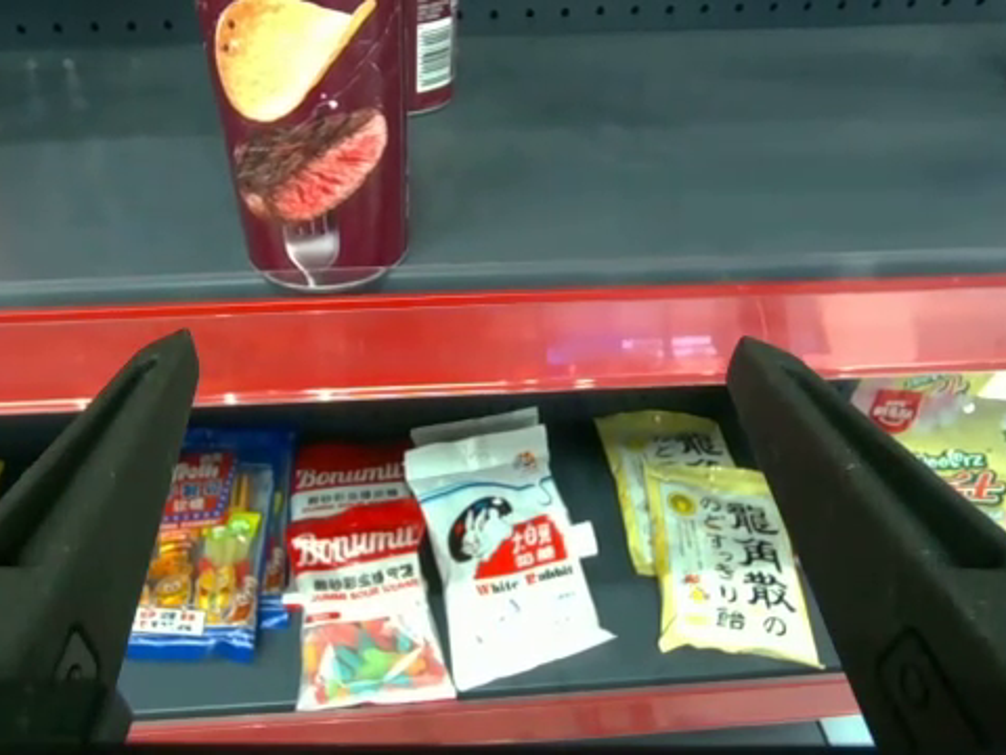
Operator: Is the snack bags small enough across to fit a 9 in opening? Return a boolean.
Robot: true
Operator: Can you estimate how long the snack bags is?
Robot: Approximately 9.4 in.
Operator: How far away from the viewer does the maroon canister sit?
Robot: Close to 8.6 in.
